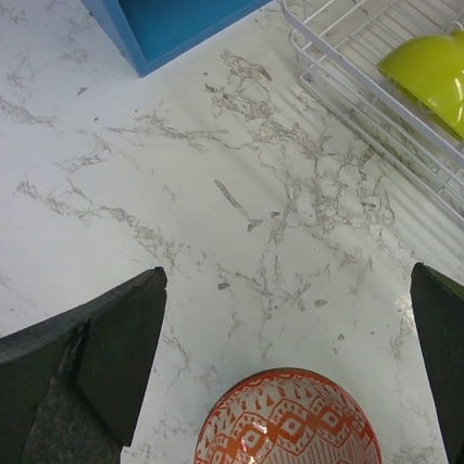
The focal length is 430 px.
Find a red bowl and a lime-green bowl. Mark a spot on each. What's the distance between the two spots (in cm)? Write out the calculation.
Red bowl: pixel (287, 425), depth ≈ 30.9 cm
Lime-green bowl: pixel (449, 74), depth ≈ 30.5 cm
Offset across the image ≈ 28.0 cm
Depth offset = 30.9 - 30.5 = 0.4 cm
Total distance = sqrt(offset across the image^2 + depth offset^2) = sqrt(28.0^2 + 0.4^2) = 28.0 cm
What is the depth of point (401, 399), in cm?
34.8
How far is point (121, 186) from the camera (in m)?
0.400
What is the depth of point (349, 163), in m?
0.410
